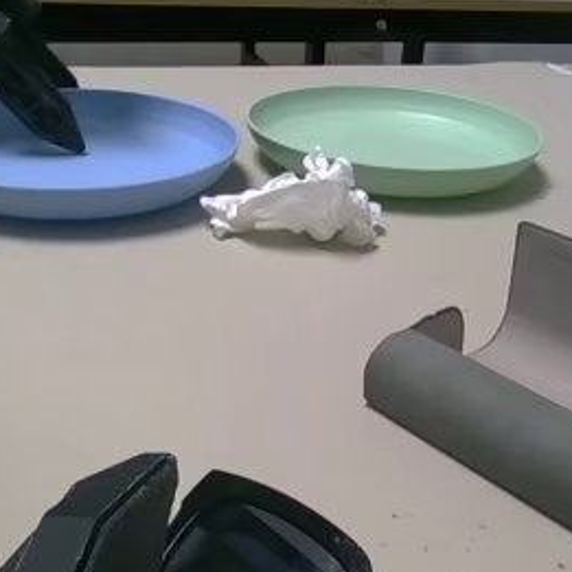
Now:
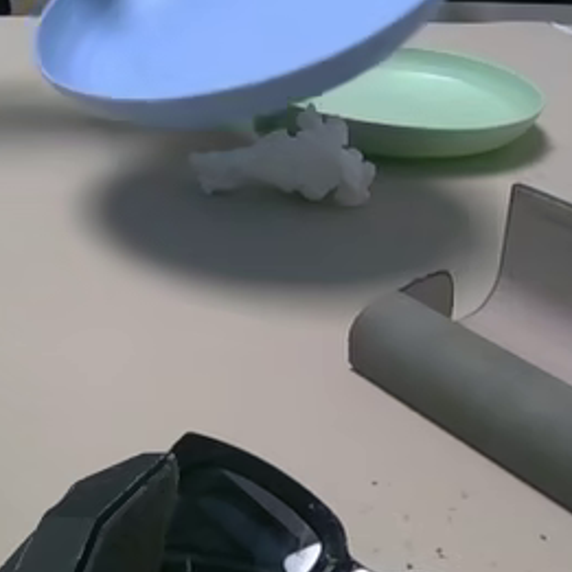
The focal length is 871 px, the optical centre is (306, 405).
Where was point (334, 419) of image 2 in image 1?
[351, 454]
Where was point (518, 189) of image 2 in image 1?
[524, 227]
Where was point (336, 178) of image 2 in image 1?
[343, 219]
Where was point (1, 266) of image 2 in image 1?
[20, 310]
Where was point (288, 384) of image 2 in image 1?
[305, 421]
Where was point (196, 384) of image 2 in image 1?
[215, 422]
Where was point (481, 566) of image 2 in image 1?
out of view
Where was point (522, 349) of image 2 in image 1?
[532, 382]
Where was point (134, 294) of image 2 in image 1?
[151, 336]
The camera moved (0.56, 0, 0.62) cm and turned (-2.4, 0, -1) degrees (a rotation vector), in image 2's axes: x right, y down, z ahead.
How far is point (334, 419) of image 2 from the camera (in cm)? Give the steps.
Match in image 1: (351, 454)
Lens distortion: small
Corrected for the turn = (351, 454) rotated by (2.4, 0, 1) degrees = (350, 418)
Shift in x = 350 − 334 = 16 px
Pixels from centre = 350 − 306 = 44 px
Depth = (focal length × move right − pixels from centre × move ahead) ÷ shift = (871 × 0.56 − 44 × 0.62) ÷ 16 = (487.76 − 27.28) ÷ 16 = 460.48 ÷ 16 = 28.8 cm
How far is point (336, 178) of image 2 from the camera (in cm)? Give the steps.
Match in image 1: (343, 219)
Lens distortion: small
Corrected for the turn = (343, 219) rotated by (2.4, 0, 1) degrees = (347, 181)
Shift in x = 347 − 336 = 11 px
Pixels from centre = 347 − 306 = 41 px
Depth = (focal length × move right − pixels from centre × move ahead) ÷ shift = (871 × 0.56 − 41 × 0.62) ÷ 11 = (487.76 − 25.42) ÷ 11 = 462.34 ÷ 11 = 42.0 cm
